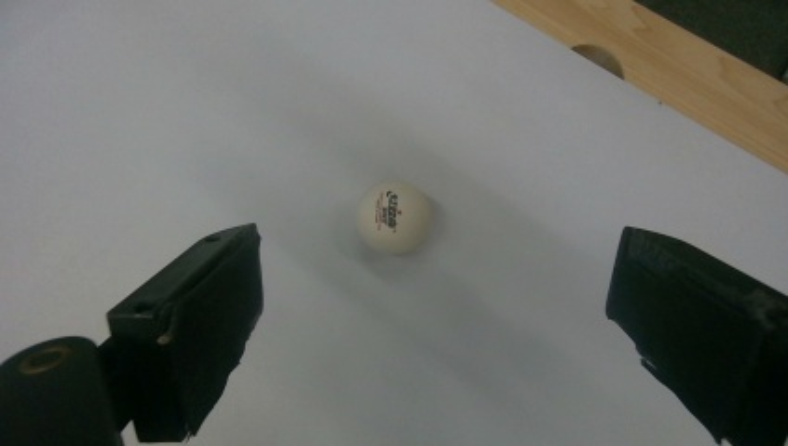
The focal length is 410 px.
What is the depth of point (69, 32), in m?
0.26
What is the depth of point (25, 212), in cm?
22.5
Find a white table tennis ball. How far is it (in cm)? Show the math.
Position in the image: (394, 209)
Opposite edges: (357, 218), (432, 218)
Apparent size = 432 - 357 = 75 px
Real size ≈ 3.9 cm
Depth = focal length · real size / apparent size = 410 · 3.9 / 75 = 21.3 cm
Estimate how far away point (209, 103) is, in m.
0.25
